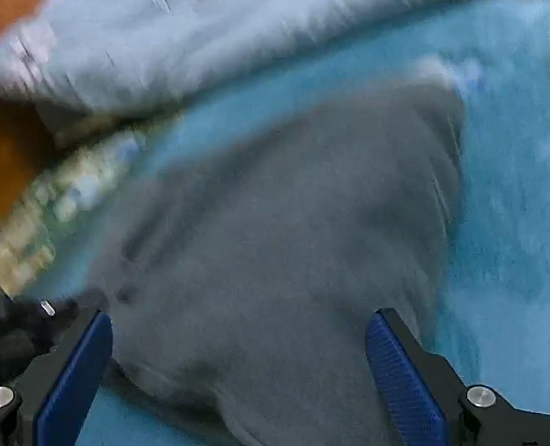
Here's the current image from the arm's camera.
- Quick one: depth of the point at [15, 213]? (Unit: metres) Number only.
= 0.769
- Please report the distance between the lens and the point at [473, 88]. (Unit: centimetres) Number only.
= 29.0
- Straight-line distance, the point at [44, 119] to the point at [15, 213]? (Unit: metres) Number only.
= 0.231
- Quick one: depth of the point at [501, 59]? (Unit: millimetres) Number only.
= 293
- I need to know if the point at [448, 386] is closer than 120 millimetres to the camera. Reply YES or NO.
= YES
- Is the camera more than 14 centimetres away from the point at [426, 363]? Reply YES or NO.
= NO
